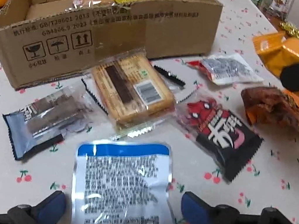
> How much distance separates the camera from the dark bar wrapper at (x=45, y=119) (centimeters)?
18.1 centimeters
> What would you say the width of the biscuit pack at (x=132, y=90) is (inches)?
2.3 inches
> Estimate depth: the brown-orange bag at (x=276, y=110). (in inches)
7.2 inches
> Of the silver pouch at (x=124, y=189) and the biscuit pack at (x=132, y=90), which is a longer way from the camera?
The biscuit pack
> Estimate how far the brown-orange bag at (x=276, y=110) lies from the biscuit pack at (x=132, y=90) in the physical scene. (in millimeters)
149 millimeters
